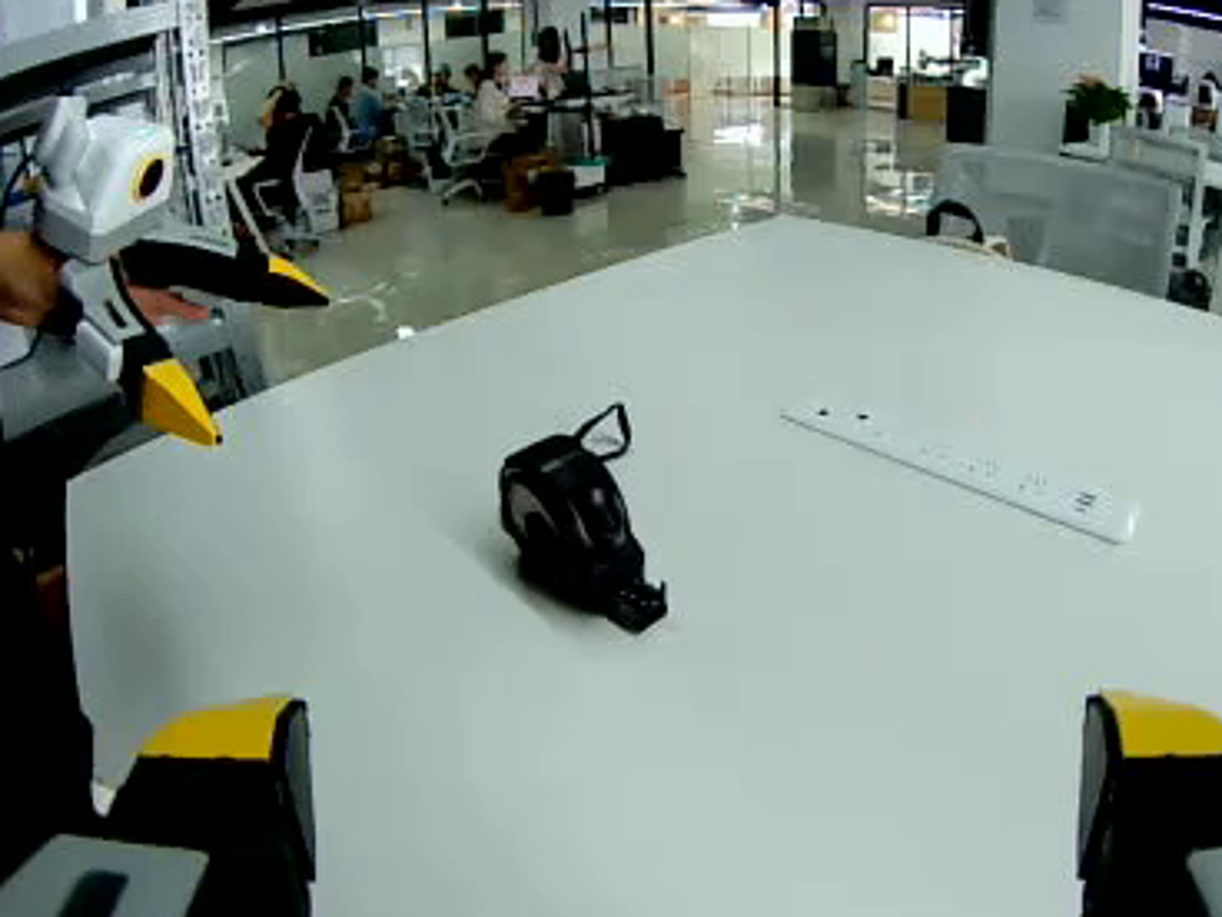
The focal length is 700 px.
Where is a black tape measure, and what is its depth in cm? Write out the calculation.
Position in the image: (572, 513)
Opposite edges: (558, 436), (594, 611)
Size in the image = √((594 - 558)² + (611 - 436)²) = 179 px
Real size ≈ 10.2 cm
Distance from the camera = focal length · real size / size in the image = 700 · 10.2 / 179 = 39.9 cm
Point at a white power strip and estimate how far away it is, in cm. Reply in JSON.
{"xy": [961, 470], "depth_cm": 50.1}
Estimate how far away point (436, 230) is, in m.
4.30
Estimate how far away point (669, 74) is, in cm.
569.9
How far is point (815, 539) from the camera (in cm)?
43.8
